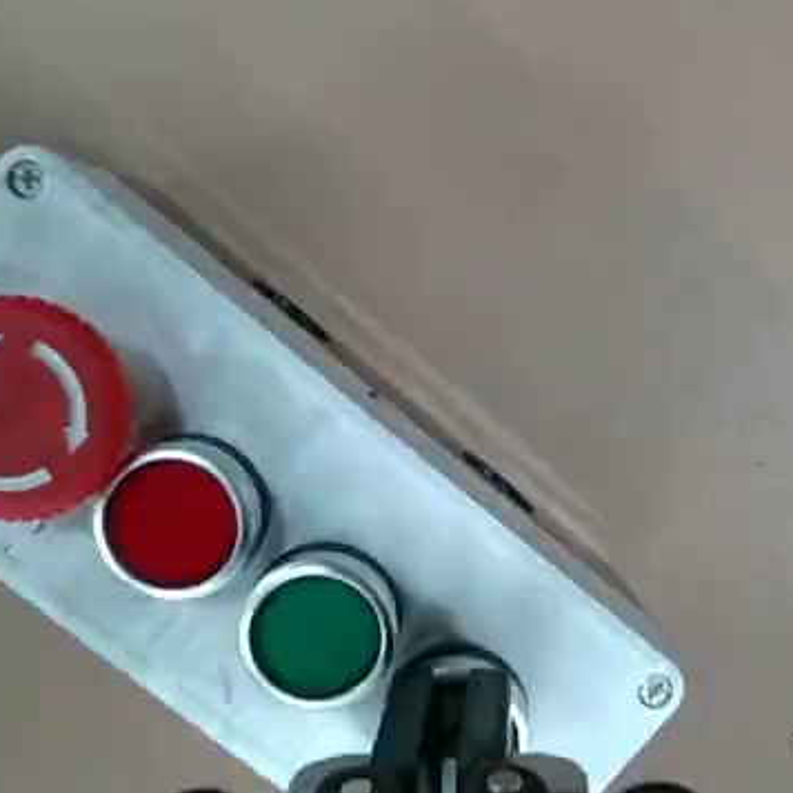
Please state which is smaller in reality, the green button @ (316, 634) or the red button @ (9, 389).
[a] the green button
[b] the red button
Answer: a
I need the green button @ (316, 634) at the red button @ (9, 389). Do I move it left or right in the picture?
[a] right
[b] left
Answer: b
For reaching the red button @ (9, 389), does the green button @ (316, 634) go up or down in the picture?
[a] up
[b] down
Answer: a
